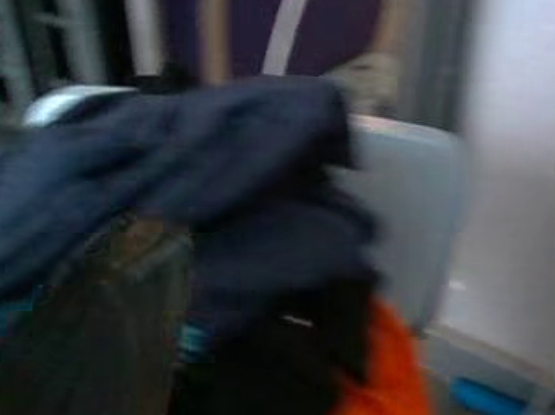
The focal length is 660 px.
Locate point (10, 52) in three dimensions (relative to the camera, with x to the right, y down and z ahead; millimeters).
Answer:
(-484, -283, 1249)

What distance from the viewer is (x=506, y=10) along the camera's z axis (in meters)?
0.73

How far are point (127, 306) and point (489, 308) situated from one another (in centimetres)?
88.8

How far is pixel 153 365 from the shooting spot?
8.8 cm

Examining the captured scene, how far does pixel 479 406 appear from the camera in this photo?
893mm

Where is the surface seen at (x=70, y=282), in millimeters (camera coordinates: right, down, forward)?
(-23, 8, 76)

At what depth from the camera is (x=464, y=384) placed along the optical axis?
916 millimetres

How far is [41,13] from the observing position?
1201 millimetres

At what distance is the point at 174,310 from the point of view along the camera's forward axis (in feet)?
0.32

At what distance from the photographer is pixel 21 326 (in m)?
0.07

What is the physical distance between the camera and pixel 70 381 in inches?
2.68

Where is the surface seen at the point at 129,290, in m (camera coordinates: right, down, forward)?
(-0.017, 0.010, 0.078)

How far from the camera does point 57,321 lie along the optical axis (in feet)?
0.23
